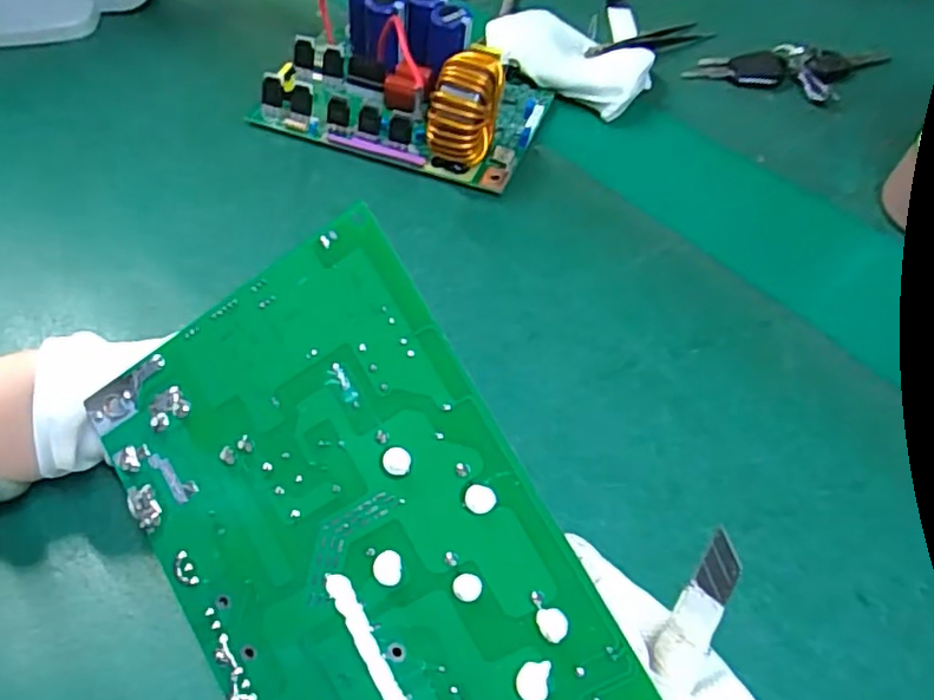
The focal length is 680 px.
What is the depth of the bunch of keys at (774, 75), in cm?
53.9
